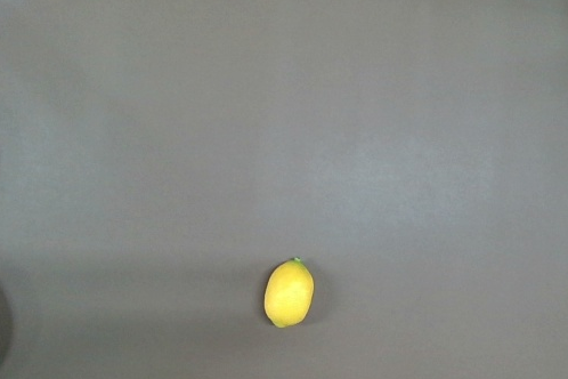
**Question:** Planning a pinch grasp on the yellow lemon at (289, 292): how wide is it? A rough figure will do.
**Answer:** 0.06 meters

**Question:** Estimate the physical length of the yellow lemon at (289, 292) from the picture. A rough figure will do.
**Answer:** 0.08 meters

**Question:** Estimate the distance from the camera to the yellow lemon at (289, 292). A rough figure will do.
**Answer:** 0.55 meters

